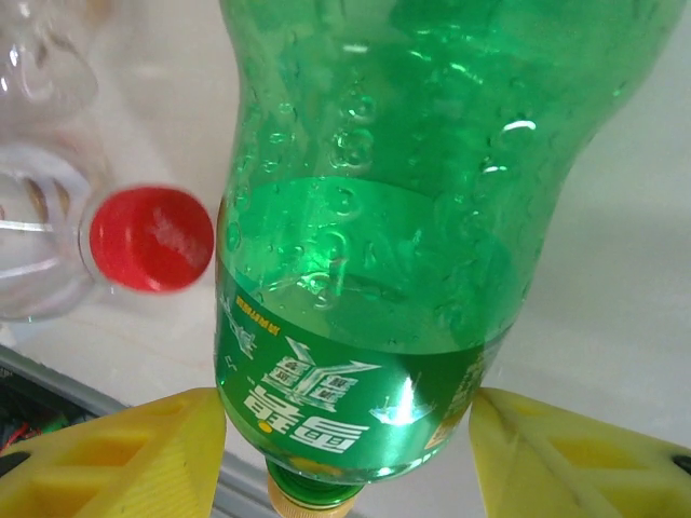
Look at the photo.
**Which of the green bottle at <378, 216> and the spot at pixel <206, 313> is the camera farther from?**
the spot at pixel <206, 313>

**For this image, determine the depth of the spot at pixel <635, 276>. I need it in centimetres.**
9.5 centimetres

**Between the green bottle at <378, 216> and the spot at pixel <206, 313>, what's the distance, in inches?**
4.9 inches

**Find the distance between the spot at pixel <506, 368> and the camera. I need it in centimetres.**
12.0 centimetres

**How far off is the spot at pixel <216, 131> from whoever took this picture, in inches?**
5.2 inches

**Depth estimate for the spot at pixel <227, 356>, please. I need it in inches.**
3.3 inches

